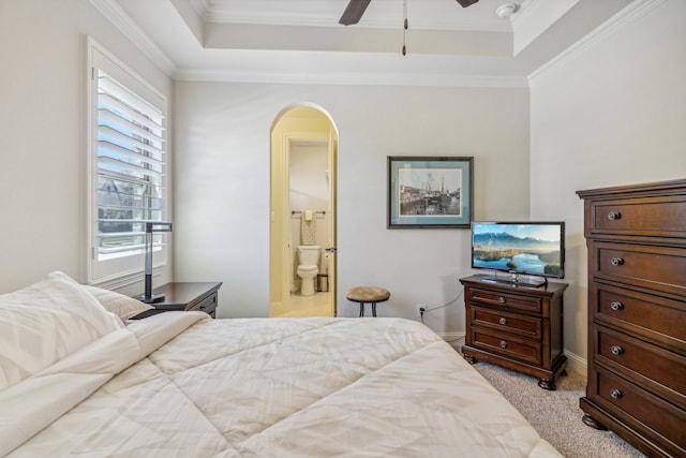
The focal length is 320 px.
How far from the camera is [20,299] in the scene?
3.72 feet

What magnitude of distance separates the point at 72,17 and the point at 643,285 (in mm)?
3493

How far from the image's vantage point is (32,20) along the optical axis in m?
1.57

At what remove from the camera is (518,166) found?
10.6 feet

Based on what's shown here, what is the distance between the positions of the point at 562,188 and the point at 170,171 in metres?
3.60

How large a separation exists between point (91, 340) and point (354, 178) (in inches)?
96.1

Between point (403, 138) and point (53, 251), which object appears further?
point (403, 138)

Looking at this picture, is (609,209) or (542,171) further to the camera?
(542,171)

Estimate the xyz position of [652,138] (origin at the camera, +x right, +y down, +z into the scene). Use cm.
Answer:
(203, -59, 207)

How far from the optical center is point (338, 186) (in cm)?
316

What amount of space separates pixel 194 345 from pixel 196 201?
2.04m

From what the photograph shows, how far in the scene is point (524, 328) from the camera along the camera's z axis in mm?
2477

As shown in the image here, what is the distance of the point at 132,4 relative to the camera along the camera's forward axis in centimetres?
211

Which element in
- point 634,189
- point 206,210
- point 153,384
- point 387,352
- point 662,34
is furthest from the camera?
point 206,210

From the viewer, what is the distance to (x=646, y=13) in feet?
6.84

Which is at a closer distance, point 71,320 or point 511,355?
point 71,320

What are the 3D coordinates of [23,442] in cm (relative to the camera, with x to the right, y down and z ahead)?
(-72, 48, 71)

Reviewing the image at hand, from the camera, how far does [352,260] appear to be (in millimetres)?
3168

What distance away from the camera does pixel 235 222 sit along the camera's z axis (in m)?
3.06

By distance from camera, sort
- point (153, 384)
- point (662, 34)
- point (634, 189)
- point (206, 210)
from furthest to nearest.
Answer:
point (206, 210) > point (662, 34) > point (634, 189) > point (153, 384)

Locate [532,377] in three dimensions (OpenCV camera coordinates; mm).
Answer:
(1502, 1174, 2506)

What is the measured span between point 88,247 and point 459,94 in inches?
132

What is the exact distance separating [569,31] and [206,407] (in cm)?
330
